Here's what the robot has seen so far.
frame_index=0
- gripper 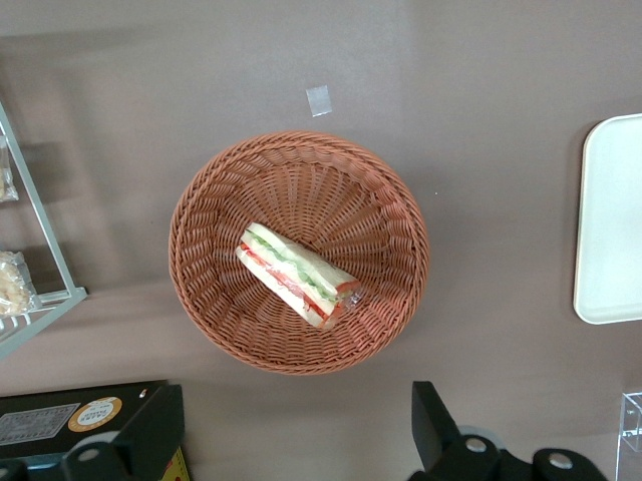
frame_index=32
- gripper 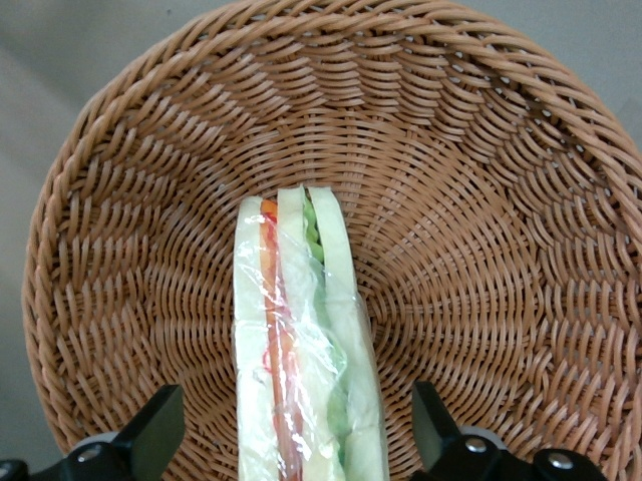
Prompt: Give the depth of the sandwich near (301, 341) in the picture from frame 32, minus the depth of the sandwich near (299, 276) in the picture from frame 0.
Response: -259 mm

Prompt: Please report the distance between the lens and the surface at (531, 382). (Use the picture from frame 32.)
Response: 207 mm

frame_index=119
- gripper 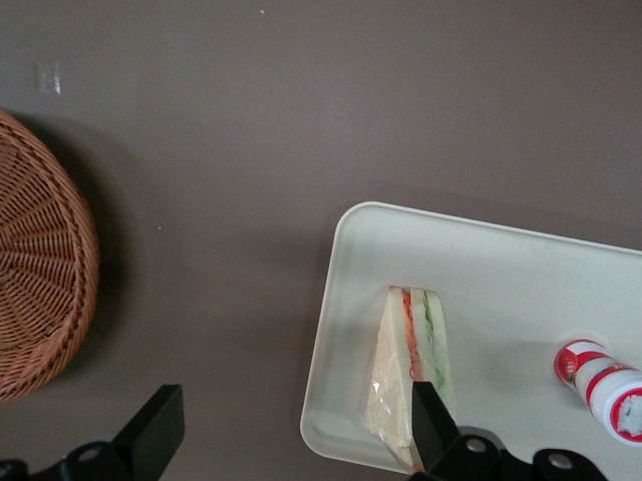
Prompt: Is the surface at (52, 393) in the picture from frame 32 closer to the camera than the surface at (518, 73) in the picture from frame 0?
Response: yep

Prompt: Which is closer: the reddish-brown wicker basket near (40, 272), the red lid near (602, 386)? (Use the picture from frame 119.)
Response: the red lid

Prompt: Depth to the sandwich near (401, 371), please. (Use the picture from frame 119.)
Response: 318 mm

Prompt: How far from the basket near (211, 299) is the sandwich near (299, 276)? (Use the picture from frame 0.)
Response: 145 mm

